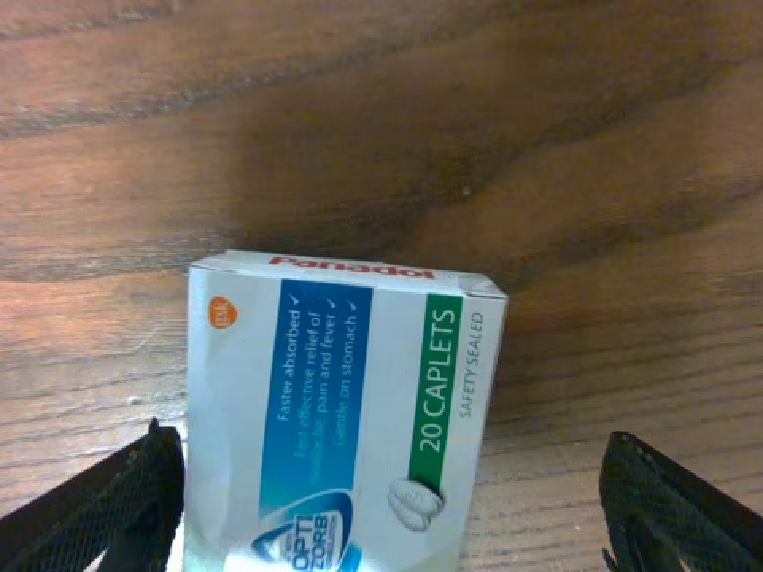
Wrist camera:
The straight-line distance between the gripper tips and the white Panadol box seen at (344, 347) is 2.9 cm.
